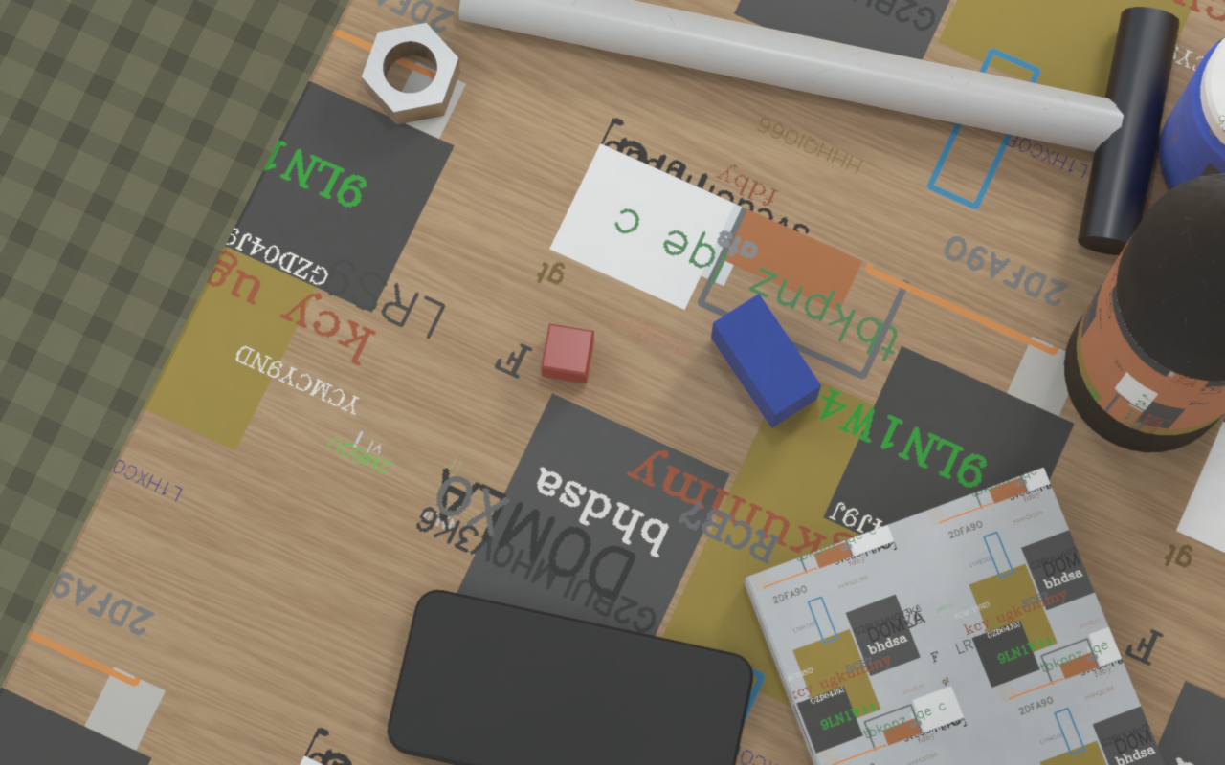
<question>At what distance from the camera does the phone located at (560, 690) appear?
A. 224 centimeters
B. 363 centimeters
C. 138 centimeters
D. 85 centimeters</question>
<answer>C. 138 centimeters</answer>
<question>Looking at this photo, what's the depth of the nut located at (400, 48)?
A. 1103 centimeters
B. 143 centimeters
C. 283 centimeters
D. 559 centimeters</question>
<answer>B. 143 centimeters</answer>
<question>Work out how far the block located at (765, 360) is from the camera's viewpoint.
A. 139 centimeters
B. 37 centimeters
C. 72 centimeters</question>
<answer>A. 139 centimeters</answer>
